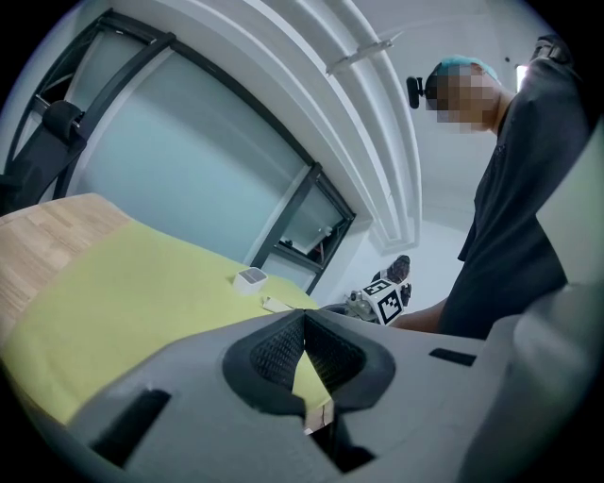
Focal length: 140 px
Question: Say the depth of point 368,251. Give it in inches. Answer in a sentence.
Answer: That's 72.9 inches.

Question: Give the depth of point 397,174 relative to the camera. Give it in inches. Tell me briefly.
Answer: Approximately 41.6 inches.

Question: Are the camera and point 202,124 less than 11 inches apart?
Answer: no

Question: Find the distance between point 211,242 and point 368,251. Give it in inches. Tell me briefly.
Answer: Straight line: 72.1 inches.

